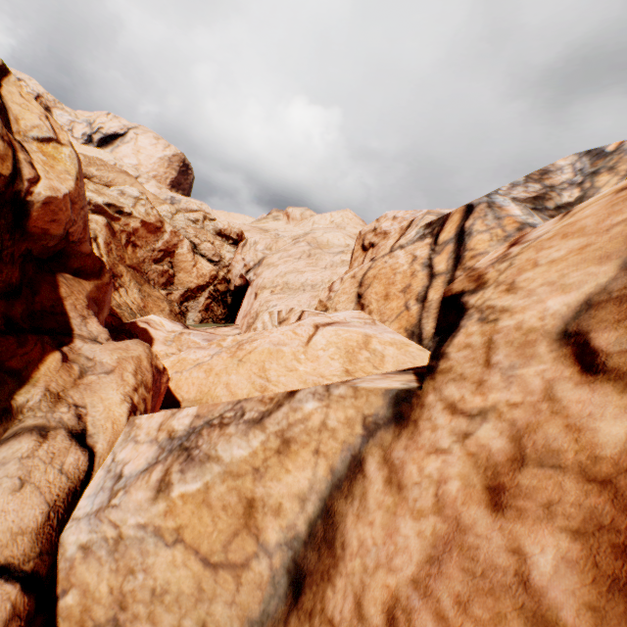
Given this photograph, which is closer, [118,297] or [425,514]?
[425,514]

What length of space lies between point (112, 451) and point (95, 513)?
5.11 ft

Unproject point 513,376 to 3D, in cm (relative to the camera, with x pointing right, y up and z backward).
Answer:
(220, -69, -344)

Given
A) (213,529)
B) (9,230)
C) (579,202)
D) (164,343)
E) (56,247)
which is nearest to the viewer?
(213,529)

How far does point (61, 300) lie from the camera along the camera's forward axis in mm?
8766

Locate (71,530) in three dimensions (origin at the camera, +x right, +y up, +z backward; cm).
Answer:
(-416, -372, -538)

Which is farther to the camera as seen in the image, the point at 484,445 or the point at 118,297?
the point at 118,297

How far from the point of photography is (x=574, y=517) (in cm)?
224

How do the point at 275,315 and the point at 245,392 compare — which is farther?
the point at 275,315

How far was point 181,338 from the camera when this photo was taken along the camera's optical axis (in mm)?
18094

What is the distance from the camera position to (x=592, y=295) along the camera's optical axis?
130 inches

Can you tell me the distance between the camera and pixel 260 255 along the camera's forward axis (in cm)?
2609

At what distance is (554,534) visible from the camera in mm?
2268

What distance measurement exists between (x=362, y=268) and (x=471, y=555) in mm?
14924

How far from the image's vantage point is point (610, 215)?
3887 millimetres

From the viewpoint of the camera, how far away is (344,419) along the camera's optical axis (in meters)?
4.95

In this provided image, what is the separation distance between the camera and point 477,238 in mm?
11031

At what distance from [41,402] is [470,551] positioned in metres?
7.68

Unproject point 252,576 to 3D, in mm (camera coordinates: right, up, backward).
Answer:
(-893, -3838, -4574)

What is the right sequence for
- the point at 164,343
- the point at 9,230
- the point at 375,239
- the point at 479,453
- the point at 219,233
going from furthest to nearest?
the point at 219,233, the point at 375,239, the point at 164,343, the point at 9,230, the point at 479,453

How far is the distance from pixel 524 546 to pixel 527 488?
429 millimetres

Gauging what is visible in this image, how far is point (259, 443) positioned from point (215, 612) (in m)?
2.35

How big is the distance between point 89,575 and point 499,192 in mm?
16215
